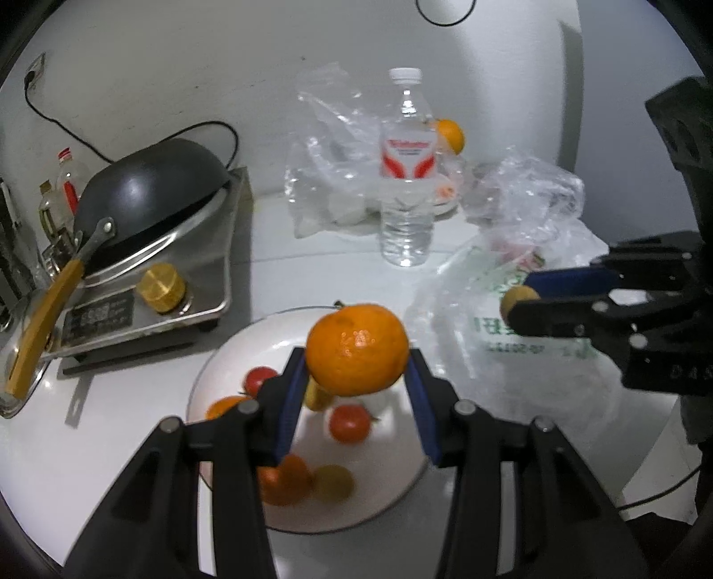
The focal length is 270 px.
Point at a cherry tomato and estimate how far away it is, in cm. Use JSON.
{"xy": [248, 385], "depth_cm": 17.9}
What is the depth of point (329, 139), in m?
0.311
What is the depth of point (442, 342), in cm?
22.6
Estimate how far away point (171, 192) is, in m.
0.281
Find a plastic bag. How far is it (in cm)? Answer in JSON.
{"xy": [518, 378], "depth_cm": 19.4}
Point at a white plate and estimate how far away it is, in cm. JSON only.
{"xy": [387, 463], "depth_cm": 14.9}
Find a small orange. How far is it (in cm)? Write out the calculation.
Location: (357, 346)
Opposite edges: (306, 358), (408, 341)
Size in the image = sqrt((408 - 306)**2 + (358 - 341)**2) = 103 px
True size ~ 4.1 cm
Depth = focal length * true size / size in the image = 270 * 4.1 / 103 = 10.7 cm
